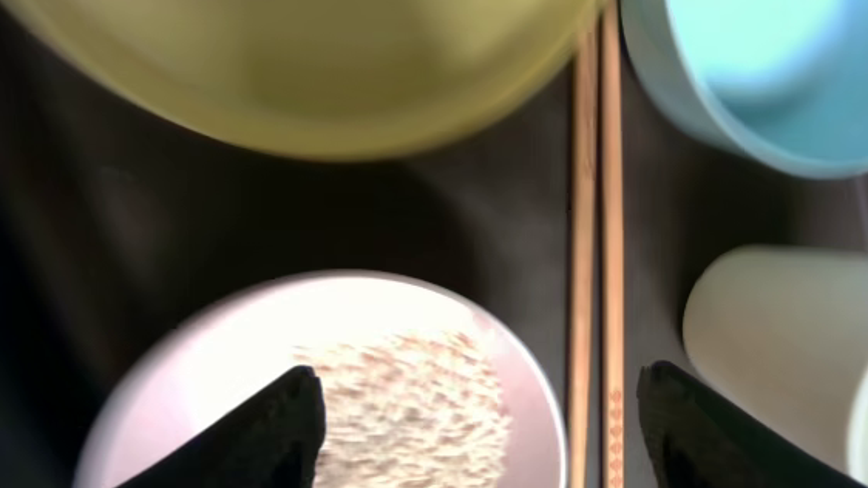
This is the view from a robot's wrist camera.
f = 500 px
Scanning the image column by column from left to right, which do you reach first, the rice at pixel (x=419, y=420) or the cup at pixel (x=823, y=332)? Answer: the rice
If a person looks straight into the lens, is the rice at pixel (x=419, y=420) on their right side relative to the cup at pixel (x=823, y=332)? Answer: yes
The blue bowl at pixel (x=797, y=28) should sit in the middle of the final image. Trimming is not allowed, only adding canvas: which side, left or right? Answer: right
For a loop over y counting down from height-1 in top-left-origin pixel coordinates, which is reached first, the rice at pixel (x=419, y=420) or the cup at pixel (x=823, y=332)? Answer: the rice
